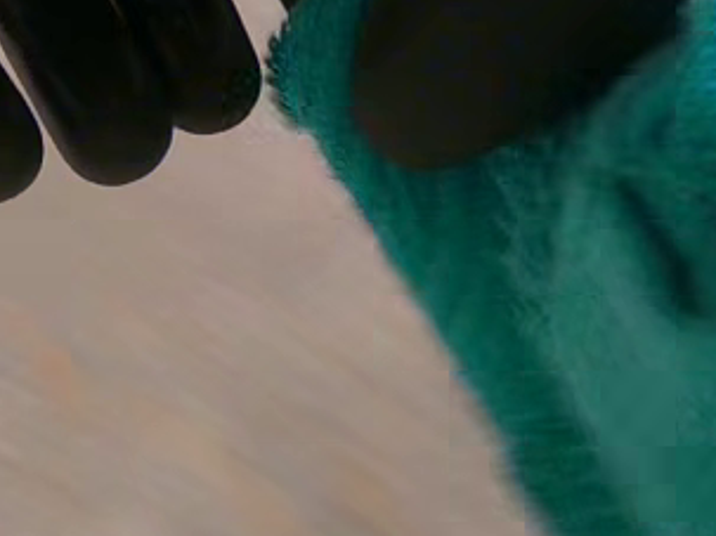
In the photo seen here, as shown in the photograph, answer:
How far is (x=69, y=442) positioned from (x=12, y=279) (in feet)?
0.37

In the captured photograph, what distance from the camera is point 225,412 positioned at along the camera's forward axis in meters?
0.57

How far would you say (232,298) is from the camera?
1.903ft

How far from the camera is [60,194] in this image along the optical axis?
0.59 meters

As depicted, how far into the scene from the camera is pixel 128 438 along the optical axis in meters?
0.57

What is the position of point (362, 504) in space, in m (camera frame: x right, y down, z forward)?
(0.001, 0.138, 0.564)

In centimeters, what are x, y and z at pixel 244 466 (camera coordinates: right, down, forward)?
(-7.0, 11.9, 56.7)

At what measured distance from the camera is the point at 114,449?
569 millimetres

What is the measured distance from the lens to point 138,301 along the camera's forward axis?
0.58m

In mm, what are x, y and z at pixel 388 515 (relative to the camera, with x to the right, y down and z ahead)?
(16, 144, 563)

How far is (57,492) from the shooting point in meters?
0.57

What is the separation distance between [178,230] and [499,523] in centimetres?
25.9

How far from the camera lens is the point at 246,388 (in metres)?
0.57

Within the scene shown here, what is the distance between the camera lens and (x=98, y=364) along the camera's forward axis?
577mm
